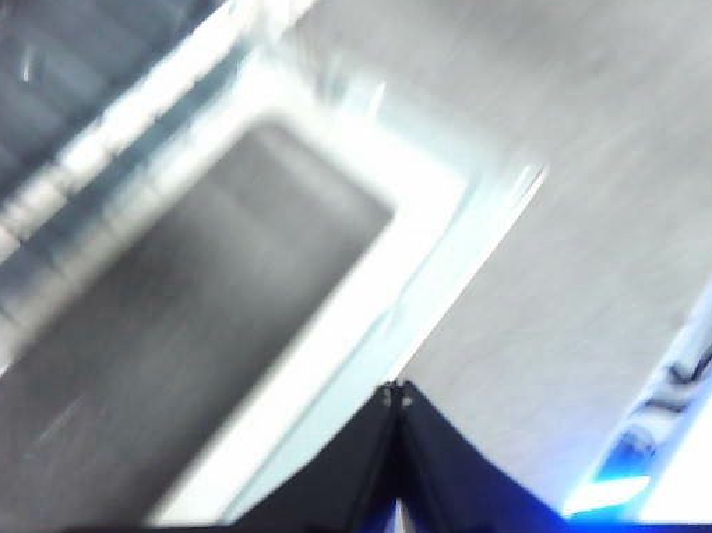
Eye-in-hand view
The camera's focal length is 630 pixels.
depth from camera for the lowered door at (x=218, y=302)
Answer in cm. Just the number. 32.8
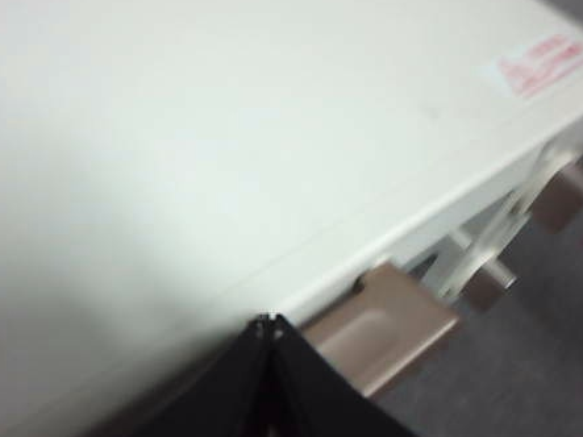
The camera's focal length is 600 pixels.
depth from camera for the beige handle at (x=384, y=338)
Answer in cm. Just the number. 16.1
